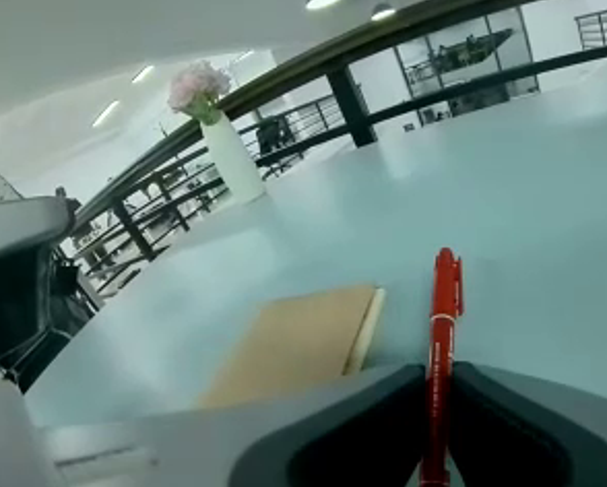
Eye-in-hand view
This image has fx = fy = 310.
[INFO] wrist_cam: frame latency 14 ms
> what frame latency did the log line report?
14 ms
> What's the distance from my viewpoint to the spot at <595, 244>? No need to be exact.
In this image, the depth of the spot at <595, 244> is roughly 12cm.
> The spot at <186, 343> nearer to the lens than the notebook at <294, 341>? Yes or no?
no
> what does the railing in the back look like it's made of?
It looks like dark painted metal.
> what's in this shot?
A tilted wrist-camera view of a pale blue-green tabletop with a red pen at the dark gripper fingers, a tan notebook, and a white vase of pink flowers near a dark railing.
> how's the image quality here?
It's brightly lit but a bit soft, with the background washed out in places.
